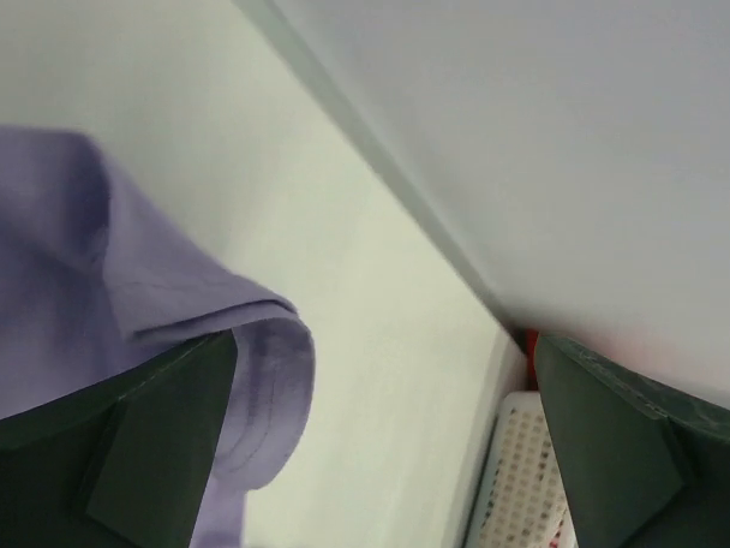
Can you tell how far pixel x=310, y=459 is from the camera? Approx. 27.3cm.
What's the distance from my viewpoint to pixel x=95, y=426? Approx. 8.4cm.
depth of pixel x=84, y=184 Approx. 15.2cm.
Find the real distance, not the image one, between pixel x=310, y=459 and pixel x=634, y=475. Approx. 21.0cm.
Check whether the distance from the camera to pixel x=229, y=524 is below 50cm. Yes.
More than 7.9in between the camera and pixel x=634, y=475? No.
